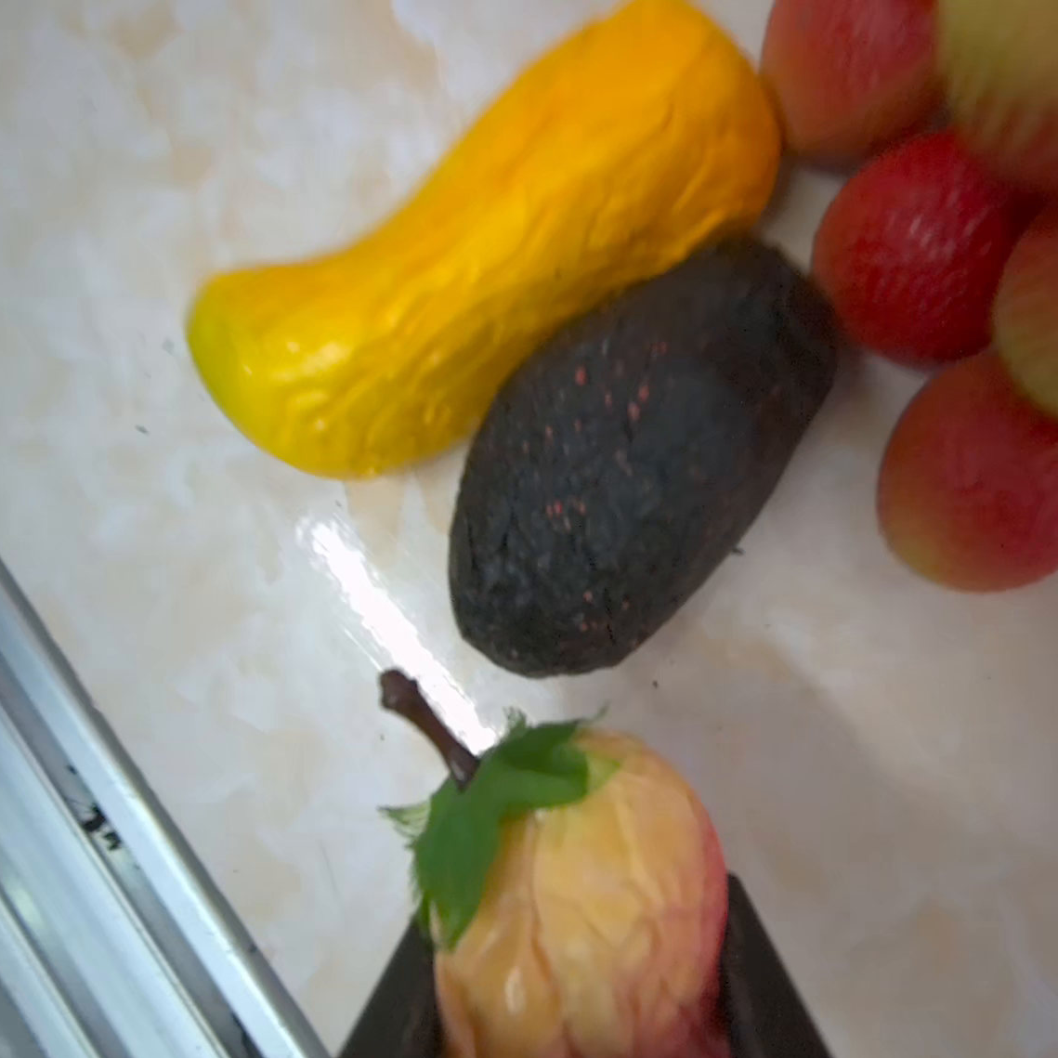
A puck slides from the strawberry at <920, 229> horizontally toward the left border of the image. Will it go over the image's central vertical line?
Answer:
yes
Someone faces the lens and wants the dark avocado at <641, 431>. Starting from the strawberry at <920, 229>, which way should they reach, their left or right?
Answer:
right
